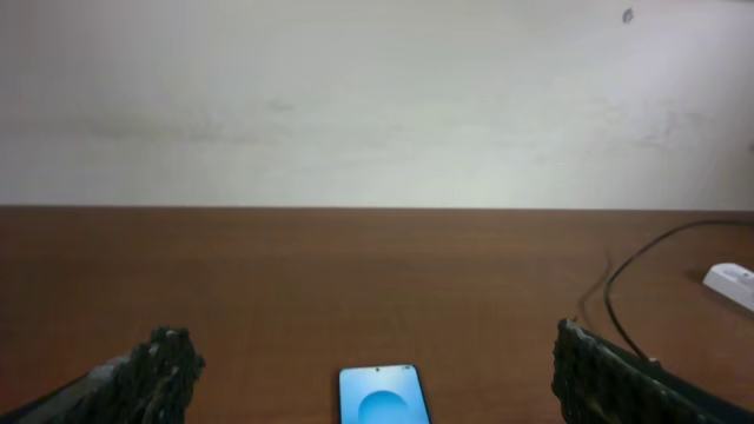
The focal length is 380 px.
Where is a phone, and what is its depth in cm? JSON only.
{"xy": [381, 389], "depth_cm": 34.3}
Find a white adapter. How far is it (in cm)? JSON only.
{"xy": [728, 278], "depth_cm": 50.8}
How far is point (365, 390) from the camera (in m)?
0.34
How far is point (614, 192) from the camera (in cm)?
72.1
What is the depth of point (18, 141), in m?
0.55
